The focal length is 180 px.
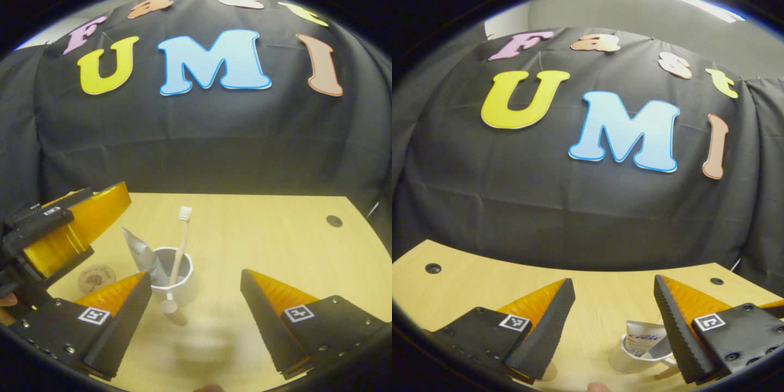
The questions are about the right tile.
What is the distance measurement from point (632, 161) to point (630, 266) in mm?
495

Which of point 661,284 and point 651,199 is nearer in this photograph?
point 661,284

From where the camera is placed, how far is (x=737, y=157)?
695 millimetres

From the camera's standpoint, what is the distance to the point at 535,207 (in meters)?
0.625

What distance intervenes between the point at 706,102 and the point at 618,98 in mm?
534

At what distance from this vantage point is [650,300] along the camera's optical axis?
0.378 metres

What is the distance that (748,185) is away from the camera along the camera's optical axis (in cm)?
70.7

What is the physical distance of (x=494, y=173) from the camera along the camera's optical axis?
605mm

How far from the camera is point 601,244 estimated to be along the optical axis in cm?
64.7

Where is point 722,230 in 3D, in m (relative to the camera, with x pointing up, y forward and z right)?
(-0.204, 0.704, 0.705)

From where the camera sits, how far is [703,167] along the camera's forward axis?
26.49 inches

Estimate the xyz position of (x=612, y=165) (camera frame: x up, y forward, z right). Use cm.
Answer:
(13.2, 65.5, 9.3)

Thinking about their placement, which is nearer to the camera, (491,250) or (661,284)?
(661,284)

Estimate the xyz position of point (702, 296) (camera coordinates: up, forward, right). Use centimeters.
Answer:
(-8.0, 8.1, 7.5)

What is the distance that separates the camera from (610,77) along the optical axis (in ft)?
2.159

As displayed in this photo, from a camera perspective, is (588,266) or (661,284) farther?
(588,266)

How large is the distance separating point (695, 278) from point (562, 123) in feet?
2.768

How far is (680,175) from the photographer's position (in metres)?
0.673

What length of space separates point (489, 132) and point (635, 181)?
65.4cm

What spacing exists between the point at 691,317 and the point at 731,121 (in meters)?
1.184

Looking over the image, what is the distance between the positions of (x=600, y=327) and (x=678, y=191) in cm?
64.3
